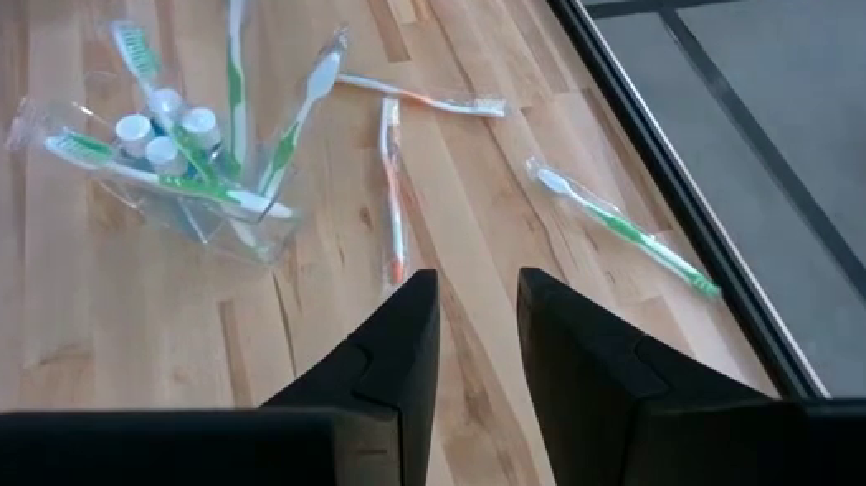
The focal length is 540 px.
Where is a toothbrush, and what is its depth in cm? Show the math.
Location: (544, 174)
Edge pixels: (529, 164), (719, 292)
Apparent size = √((719 − 529)² + (292 − 164)²) = 229 px
Real size ≈ 19.7 cm
Depth = focal length × real size / apparent size = 540 × 19.7 / 229 = 46.5 cm
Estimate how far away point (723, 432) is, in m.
0.05
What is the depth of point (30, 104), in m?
0.47
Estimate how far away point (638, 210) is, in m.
0.50
